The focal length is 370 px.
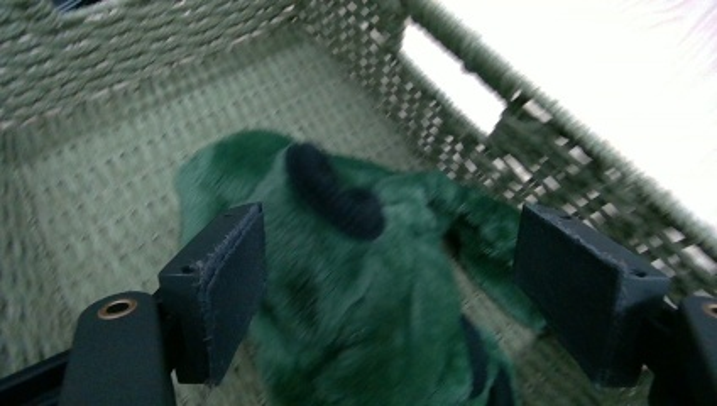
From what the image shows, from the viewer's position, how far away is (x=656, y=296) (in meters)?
0.065

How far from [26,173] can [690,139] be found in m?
0.519

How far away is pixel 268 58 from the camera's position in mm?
318

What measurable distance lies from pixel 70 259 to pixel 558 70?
16.35 inches

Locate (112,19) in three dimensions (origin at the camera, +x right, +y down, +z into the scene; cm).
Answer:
(-17.5, -13.1, 25.9)

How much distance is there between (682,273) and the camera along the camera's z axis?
155 millimetres

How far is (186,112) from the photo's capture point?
293 mm

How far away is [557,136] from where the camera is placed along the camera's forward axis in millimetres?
163

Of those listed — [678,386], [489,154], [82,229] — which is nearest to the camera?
[678,386]

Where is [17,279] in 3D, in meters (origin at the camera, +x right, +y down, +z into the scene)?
(-0.188, 0.043, 0.201)

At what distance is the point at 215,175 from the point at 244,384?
119 millimetres

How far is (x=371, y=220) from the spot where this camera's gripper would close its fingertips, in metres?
0.054

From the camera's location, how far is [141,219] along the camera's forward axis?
251 mm

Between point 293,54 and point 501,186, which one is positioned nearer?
point 501,186

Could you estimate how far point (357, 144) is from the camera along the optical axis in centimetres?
28.1

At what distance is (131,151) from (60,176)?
51 mm

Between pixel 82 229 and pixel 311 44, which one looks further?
pixel 311 44

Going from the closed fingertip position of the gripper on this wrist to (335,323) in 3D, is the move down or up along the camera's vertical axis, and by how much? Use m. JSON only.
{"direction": "down", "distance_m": 0.046}

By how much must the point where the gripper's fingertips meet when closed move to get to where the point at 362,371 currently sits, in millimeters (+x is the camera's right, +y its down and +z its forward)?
(-8, 65, 42)

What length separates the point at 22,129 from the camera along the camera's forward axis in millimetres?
282

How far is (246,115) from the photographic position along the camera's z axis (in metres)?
0.292

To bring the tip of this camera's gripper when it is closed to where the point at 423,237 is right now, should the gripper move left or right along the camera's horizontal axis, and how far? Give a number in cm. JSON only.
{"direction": "right", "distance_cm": 2.4}

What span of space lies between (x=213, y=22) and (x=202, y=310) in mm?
300

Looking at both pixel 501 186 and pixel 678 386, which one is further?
pixel 501 186

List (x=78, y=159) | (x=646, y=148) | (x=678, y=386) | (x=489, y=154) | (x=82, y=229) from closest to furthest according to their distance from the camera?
1. (x=678, y=386)
2. (x=489, y=154)
3. (x=82, y=229)
4. (x=78, y=159)
5. (x=646, y=148)

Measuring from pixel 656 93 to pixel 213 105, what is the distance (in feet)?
1.259

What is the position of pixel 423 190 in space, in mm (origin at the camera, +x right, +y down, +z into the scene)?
(36, -6, 199)
